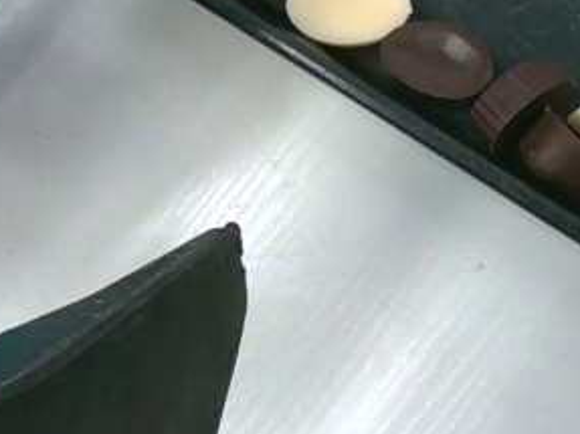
Prompt: How far does point (548, 210) sit from point (326, 420) (metres)? Number only.
Response: 0.096

Prompt: Now find how far point (207, 39) is from point (43, 77). In metres, please. Number only.
Response: 0.056

Prompt: Point (548, 210) and point (271, 198): which is further from the camera?
Response: point (271, 198)

Prompt: Camera distance of point (546, 93) (metres)? Number only.
Response: 0.260

Prompt: How far from point (524, 336) is point (271, 198) (metres)? Number only.
Response: 0.094

